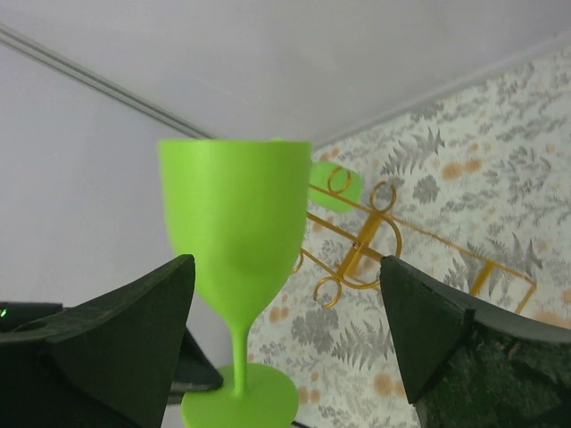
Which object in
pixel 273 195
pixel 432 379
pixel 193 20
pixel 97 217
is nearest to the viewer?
pixel 432 379

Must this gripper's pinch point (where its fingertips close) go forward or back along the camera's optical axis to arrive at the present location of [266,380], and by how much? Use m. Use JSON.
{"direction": "forward", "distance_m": 0.087}

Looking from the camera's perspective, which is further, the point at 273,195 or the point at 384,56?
the point at 384,56

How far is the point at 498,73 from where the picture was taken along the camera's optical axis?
66.9 cm

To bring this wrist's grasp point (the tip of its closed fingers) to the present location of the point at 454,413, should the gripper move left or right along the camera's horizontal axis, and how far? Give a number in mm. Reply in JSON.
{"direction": "right", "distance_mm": 40}

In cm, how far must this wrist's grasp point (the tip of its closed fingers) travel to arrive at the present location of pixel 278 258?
4.0

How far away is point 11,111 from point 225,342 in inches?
30.85

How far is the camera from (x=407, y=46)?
26.46 inches

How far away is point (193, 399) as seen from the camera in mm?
224

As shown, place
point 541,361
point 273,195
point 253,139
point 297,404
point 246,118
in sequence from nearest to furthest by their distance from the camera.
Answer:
point 541,361 → point 273,195 → point 297,404 → point 246,118 → point 253,139

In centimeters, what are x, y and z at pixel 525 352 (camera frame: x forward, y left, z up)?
(5.7, -3.9, -2.2)

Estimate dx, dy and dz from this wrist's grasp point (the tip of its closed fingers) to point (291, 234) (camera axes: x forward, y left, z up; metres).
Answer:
(0.039, -0.002, 0.009)

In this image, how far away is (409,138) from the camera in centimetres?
78.3

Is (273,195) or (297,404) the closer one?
(273,195)

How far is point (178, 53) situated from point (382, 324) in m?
0.720

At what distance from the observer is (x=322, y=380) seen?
29.59 inches

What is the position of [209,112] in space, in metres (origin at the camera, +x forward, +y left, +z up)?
(0.963, 0.219, 0.291)

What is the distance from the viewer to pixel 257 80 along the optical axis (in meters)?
0.817

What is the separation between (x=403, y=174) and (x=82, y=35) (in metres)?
0.765

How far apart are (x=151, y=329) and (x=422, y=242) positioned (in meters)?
0.650

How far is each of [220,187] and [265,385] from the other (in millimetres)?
144

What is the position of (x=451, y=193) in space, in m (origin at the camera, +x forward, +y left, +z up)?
(0.664, -0.312, 0.048)

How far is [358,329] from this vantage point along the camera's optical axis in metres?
0.725

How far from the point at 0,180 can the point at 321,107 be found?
741mm

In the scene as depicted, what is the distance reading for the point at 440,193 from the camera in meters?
0.682

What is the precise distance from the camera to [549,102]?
0.582 meters

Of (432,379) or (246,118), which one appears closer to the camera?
(432,379)
